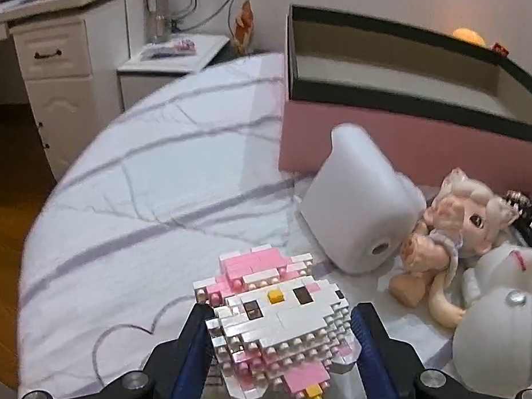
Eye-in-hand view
If the camera moved only as far as the pastel brick model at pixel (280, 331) is away, would it still fall short of the doll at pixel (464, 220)?
Answer:
yes
With two side-by-side cameras at this spot, which would have the smaller pixel offset between views: the doll or the pastel brick model?
Answer:
the doll
If the doll slides right in the image, does the sideways gap between it and the pastel brick model get smaller?
Answer:
no
A robot computes the horizontal offset from the doll to the pastel brick model in image pixels, with x increasing rightward. Is that offset negative or positive?
Answer:
negative
